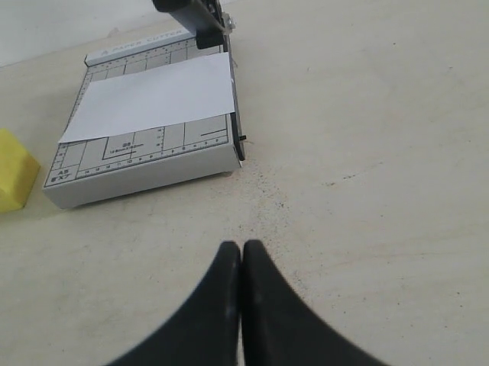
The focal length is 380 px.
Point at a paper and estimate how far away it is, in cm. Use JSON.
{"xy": [189, 91], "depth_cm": 38.6}
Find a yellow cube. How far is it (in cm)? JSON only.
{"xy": [19, 168], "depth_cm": 39.1}
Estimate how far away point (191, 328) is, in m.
0.070
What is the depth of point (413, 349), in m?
0.216
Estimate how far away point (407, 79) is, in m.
0.368
